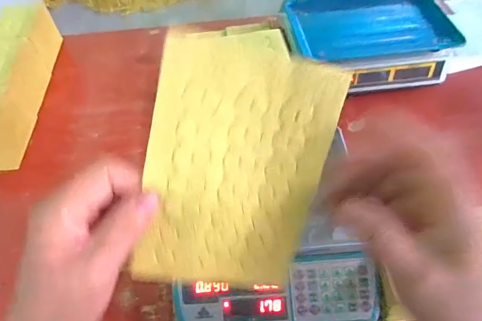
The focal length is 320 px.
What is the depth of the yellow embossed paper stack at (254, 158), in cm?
21.4
